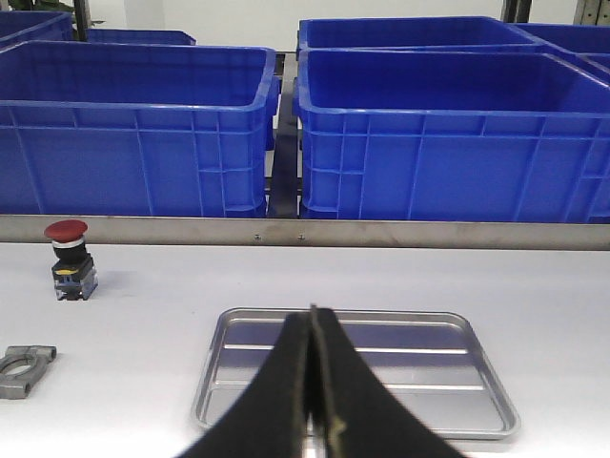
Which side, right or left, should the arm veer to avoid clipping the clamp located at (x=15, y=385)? right
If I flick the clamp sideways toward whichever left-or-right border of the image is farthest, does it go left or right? right
